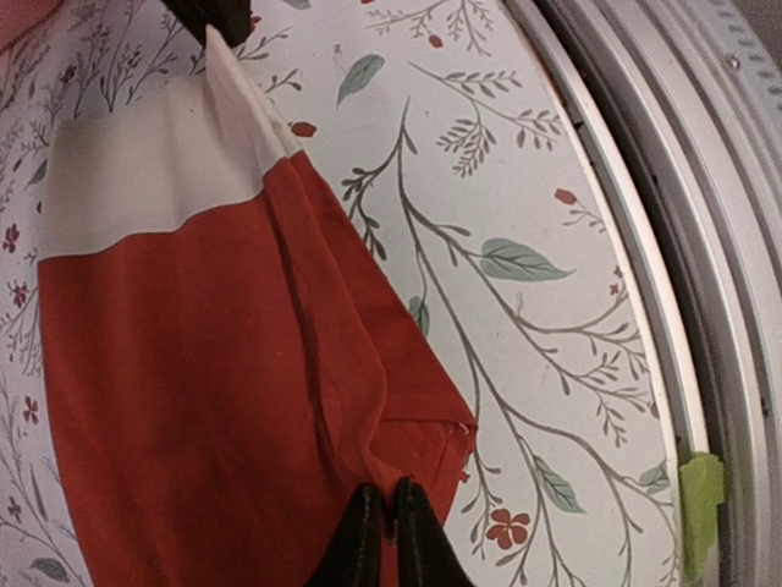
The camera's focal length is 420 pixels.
In the left-right direction, how far is the red cloth at x=240, y=369 from the fingers, in mm?
49 mm to the left

Camera-to-red cloth at x=240, y=369 range, in mm?
130 mm

What vertical jog, in the gripper frame, puts the fingertips in line with the red cloth at x=240, y=369, in mm?
6 mm up

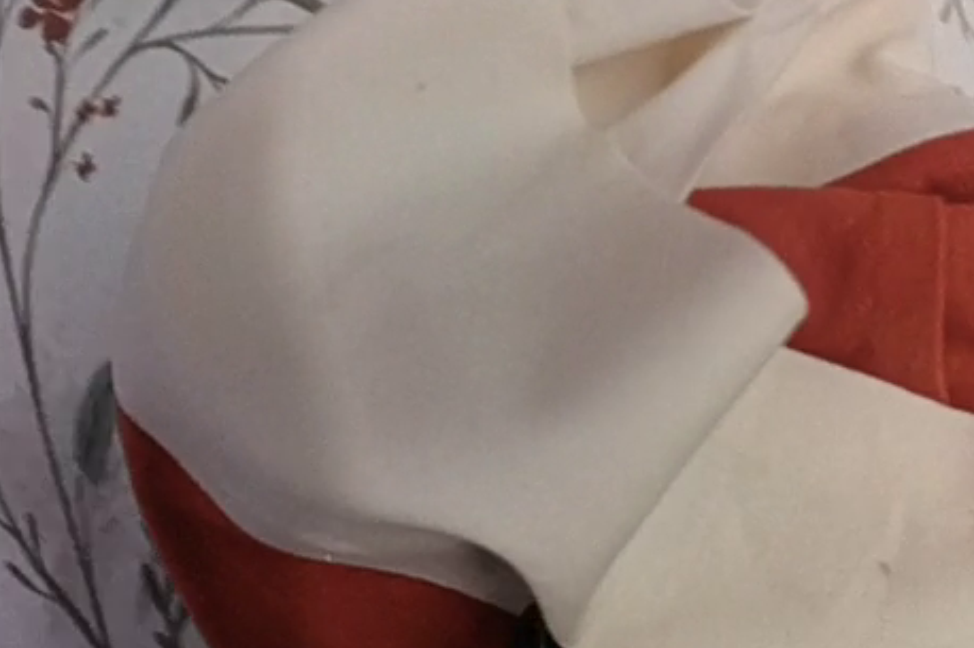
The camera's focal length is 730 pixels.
In the left-right direction, how far is the cloth at x=383, y=345 from the fingers, in mm?
20 mm to the left

Camera-to-cloth at x=383, y=345 range, in mm?
66 mm

What vertical jog, in the gripper frame, puts the fingertips in line with the cloth at x=383, y=345, in mm?
52 mm up

